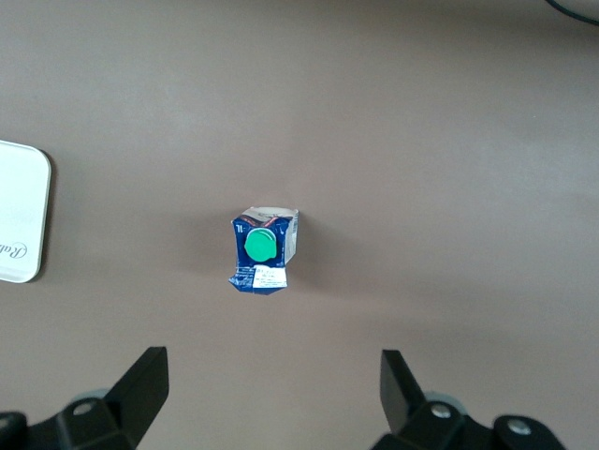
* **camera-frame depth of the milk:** 374 mm
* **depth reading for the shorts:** No shorts in view
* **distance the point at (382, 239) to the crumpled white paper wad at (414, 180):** Crumpled white paper wad not found
